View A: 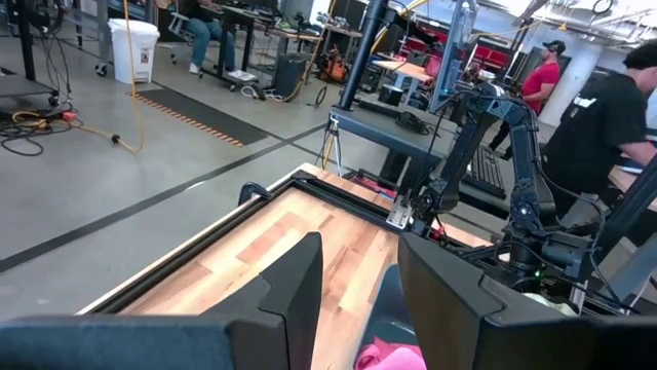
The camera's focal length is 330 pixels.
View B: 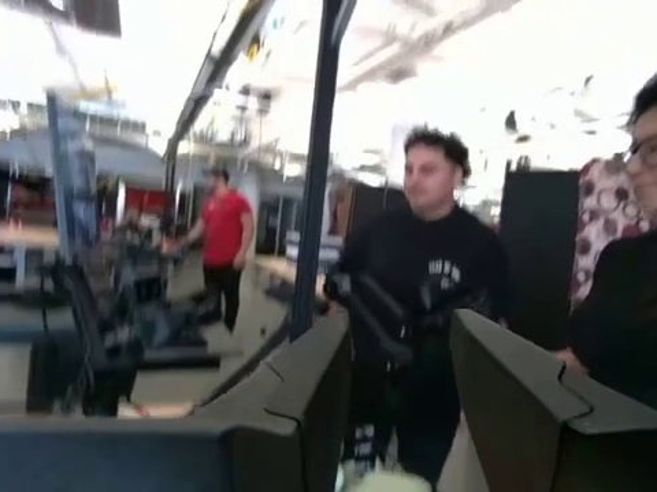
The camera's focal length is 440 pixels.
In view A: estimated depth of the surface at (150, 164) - 245 cm
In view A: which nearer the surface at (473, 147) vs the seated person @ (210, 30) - the surface at (473, 147)
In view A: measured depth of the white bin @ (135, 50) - 355 cm
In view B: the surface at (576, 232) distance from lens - 227 cm
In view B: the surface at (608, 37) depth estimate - 317 cm
